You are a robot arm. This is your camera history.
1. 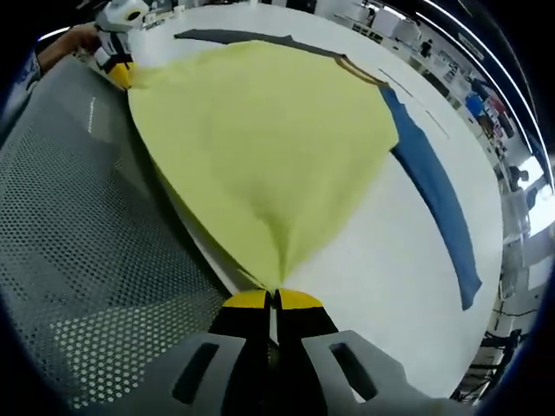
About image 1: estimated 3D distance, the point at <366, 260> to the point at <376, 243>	0.021 m
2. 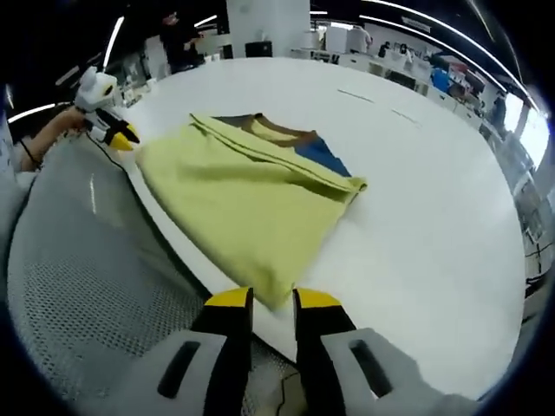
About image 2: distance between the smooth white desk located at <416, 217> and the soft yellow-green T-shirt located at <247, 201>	0.210 m
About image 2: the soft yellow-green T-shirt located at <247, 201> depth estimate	0.198 m
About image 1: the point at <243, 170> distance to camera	0.150 m
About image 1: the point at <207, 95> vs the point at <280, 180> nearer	The point at <280, 180>
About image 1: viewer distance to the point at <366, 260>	0.143 m
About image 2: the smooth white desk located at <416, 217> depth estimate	0.181 m
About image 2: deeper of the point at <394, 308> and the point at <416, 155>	The point at <416, 155>
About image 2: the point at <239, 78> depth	0.598 m
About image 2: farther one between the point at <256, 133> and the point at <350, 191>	The point at <256, 133>
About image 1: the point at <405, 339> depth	0.117 m
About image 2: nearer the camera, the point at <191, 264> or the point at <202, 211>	The point at <191, 264>
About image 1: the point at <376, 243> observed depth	0.150 m
